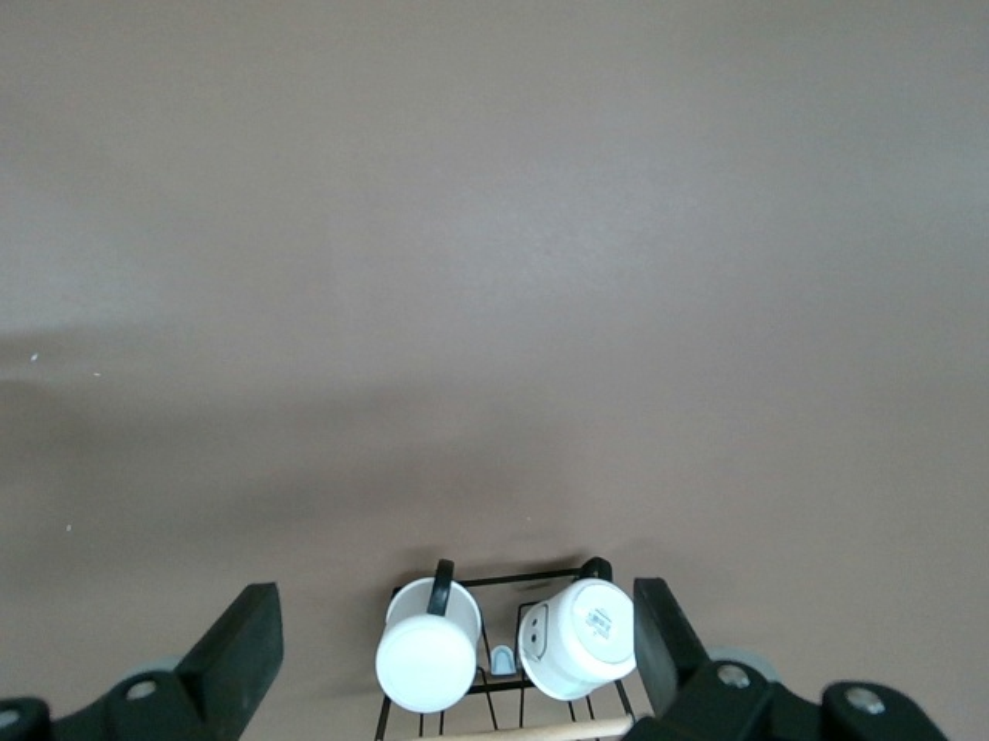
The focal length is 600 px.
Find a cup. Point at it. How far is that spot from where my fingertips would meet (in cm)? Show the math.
Where the fingertips would meet: at (459, 590), depth ≈ 16.4 cm
Cup: at (427, 649), depth ≈ 52.3 cm
Ahead = object depth − fingertip depth = 52.3 − 16.4 = 35.9 cm
Right of the fingertips ≈ -5.2 cm
Down from the fingertips ≈ 18.3 cm
Total distance = √(ahead² + right² + down²) = √(35.9² + (-5.2)² + 18.3²) = 40.6 cm
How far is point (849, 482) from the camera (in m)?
0.663
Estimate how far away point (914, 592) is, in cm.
68.4
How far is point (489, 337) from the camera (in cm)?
62.8
